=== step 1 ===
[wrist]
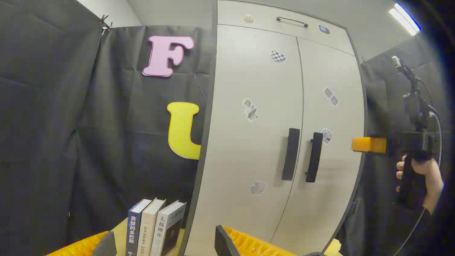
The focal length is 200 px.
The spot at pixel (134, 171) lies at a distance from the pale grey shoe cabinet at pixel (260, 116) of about 77.2 centimetres.
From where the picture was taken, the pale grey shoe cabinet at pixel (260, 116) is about 53.4 centimetres away.
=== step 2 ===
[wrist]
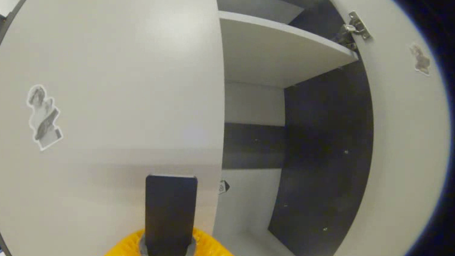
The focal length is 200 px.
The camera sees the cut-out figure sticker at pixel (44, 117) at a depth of 11.0 centimetres.
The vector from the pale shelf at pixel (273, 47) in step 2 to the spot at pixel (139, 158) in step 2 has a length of 26.6 centimetres.
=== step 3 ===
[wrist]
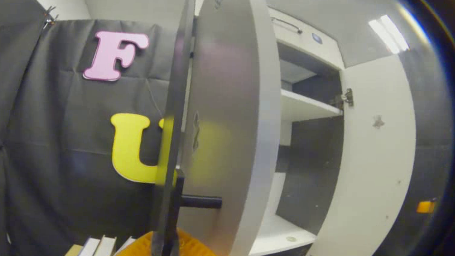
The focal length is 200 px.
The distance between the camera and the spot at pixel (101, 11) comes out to 136.1 centimetres.
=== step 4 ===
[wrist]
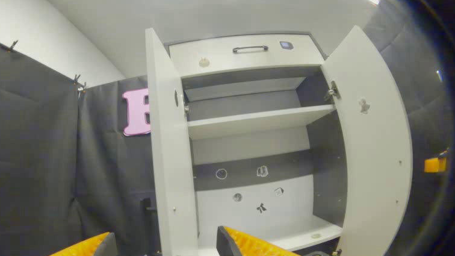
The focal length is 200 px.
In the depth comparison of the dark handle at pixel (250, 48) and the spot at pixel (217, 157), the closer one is the dark handle at pixel (250, 48).
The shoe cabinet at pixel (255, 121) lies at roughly 58.1 centimetres from the camera.
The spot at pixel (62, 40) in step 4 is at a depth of 127.3 centimetres.
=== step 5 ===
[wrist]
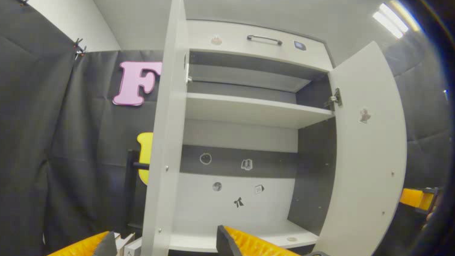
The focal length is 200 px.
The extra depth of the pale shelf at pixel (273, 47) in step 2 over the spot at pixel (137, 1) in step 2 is 13.5 centimetres.
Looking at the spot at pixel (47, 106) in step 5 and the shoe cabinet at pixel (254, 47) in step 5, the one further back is the spot at pixel (47, 106) in step 5.
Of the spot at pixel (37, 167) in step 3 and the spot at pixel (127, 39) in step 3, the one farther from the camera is the spot at pixel (127, 39) in step 3.
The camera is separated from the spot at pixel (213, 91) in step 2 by 15.7 centimetres.
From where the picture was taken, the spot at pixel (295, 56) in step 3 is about 50.1 centimetres away.
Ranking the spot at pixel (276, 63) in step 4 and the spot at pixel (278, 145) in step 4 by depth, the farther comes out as the spot at pixel (278, 145) in step 4.
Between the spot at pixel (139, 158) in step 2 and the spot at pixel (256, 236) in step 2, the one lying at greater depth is the spot at pixel (256, 236) in step 2.
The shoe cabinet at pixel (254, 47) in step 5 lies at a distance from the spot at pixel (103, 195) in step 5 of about 91.5 centimetres.
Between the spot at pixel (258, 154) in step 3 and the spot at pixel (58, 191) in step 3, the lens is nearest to the spot at pixel (258, 154) in step 3.
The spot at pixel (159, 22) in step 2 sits 14.7 centimetres from the camera.
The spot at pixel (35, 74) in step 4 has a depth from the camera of 73.8 centimetres.
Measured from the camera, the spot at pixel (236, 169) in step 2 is 45.0 centimetres away.
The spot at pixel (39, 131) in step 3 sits 45.6 centimetres from the camera.
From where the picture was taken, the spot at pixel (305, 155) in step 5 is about 72.0 centimetres away.
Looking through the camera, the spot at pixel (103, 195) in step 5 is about 69.4 centimetres away.
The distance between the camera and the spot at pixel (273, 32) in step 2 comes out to 23.6 centimetres.
